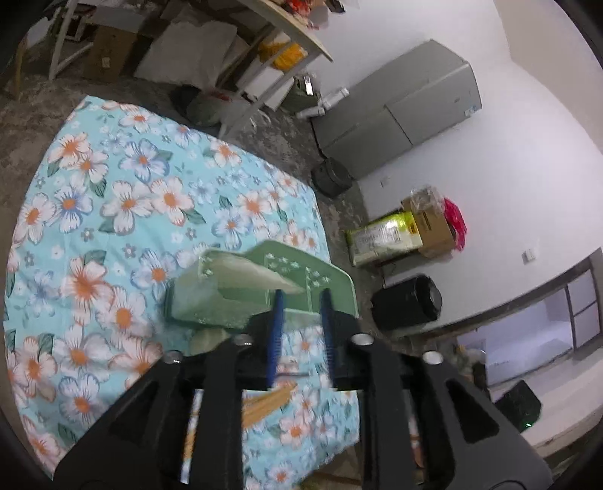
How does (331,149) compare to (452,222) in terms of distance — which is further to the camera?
(331,149)

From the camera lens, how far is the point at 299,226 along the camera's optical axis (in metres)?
0.454

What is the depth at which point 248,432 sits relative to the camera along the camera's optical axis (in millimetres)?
218

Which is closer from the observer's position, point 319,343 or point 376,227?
point 319,343

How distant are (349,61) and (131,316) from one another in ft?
7.655

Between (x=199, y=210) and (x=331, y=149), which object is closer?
(x=199, y=210)

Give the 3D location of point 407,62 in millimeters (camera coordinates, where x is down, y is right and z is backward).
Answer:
(-1599, 935, -1464)

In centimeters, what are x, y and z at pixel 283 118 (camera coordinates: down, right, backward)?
(-102.1, -16.4, -175.2)

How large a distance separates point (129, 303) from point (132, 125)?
259 millimetres

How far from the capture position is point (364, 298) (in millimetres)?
1571

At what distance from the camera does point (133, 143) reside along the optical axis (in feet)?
0.790

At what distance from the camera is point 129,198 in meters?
0.221

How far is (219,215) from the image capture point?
1.077 ft

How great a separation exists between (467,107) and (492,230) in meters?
1.119

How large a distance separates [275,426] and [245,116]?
3.510 feet

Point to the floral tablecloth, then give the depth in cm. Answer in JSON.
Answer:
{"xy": [113, 196], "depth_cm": 20.5}

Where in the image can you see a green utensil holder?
(241,290)

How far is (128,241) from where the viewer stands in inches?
8.10

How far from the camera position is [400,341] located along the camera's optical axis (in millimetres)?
1690
